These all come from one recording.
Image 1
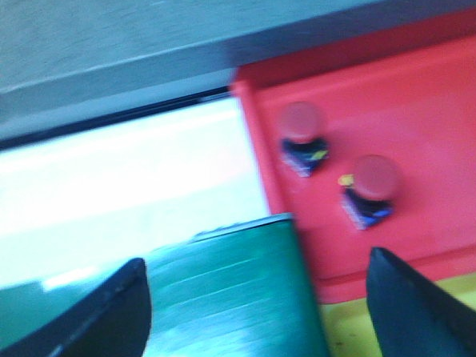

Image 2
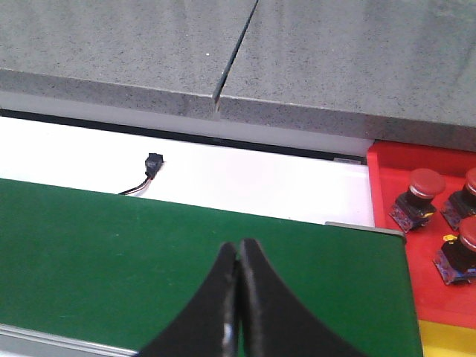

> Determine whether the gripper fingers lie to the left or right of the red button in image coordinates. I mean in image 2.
left
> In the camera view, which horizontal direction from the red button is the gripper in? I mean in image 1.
left
